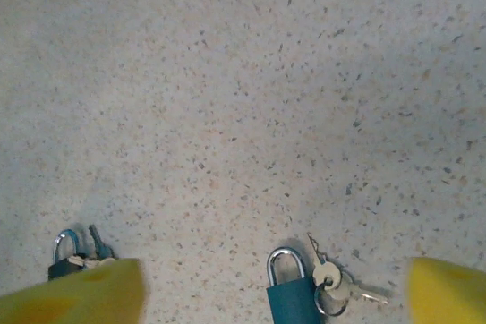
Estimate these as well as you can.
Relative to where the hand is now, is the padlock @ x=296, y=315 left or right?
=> right
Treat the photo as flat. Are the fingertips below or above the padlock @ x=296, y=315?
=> above
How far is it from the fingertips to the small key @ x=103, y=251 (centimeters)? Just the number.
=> 19.7
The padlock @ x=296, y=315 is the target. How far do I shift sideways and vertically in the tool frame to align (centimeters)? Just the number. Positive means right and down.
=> (1.1, 7.4)
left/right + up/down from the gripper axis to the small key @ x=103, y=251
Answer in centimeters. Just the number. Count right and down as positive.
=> (-12.0, 10.2)
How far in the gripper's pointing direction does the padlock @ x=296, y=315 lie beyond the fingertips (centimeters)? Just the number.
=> 4.6
